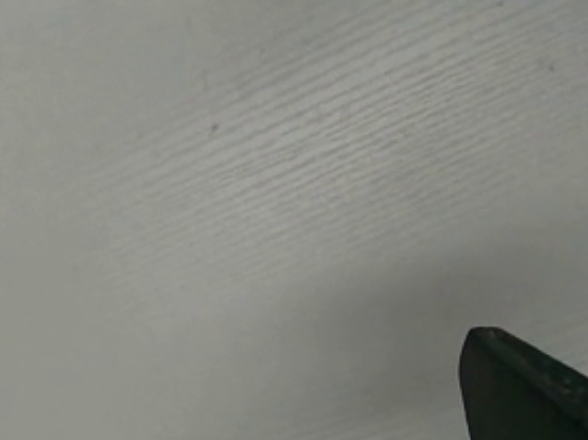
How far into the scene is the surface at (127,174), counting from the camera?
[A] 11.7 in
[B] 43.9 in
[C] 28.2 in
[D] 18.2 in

[A]

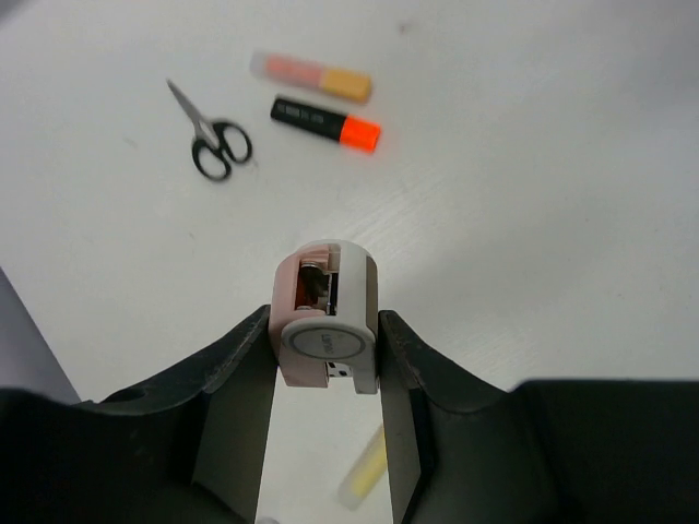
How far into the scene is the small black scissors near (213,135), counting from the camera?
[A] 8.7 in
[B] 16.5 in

[B]

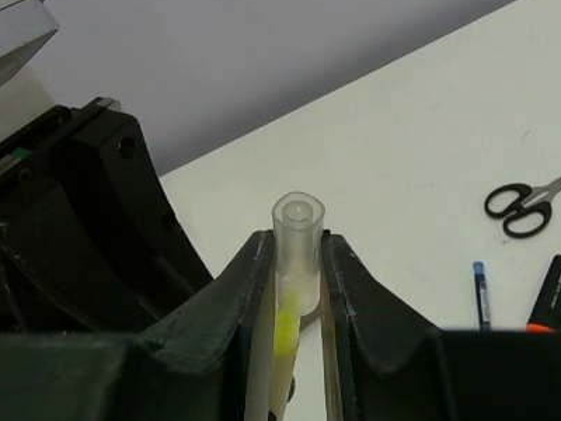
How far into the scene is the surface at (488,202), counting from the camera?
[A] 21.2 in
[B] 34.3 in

[A]

